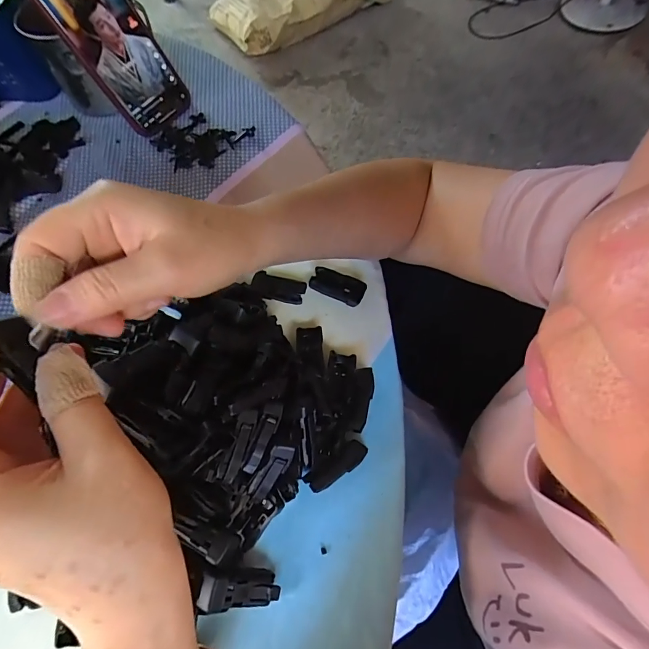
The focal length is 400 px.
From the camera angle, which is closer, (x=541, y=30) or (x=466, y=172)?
(x=466, y=172)

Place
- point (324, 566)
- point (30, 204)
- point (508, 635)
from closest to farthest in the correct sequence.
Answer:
point (508, 635) → point (324, 566) → point (30, 204)

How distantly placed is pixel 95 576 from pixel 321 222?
207 mm

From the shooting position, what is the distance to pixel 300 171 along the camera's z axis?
41.3cm

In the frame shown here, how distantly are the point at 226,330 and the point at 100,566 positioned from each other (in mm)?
151

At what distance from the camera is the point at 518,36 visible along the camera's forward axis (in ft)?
6.061

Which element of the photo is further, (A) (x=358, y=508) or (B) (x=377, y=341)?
(B) (x=377, y=341)

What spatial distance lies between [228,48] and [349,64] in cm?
60.9

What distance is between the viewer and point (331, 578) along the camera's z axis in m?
0.260

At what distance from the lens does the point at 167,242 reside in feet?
0.566

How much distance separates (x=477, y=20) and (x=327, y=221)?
7.443 ft

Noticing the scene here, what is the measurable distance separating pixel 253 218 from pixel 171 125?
0.316 metres

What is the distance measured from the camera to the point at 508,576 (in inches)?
9.05

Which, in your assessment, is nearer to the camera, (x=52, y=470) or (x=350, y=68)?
(x=52, y=470)

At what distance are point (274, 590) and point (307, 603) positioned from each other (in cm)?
2.5

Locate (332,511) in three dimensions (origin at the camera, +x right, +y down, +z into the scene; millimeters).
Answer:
(6, 128, 273)

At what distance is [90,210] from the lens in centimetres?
16.8

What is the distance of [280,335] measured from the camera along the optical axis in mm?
311

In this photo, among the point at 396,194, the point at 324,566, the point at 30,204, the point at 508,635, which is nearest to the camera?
the point at 508,635

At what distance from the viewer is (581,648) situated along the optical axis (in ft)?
0.577

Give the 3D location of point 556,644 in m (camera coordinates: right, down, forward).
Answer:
(0.108, 0.149, 0.186)

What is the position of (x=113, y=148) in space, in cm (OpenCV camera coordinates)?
(-23.1, -19.2, 43.6)

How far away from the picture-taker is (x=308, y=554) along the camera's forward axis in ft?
0.865
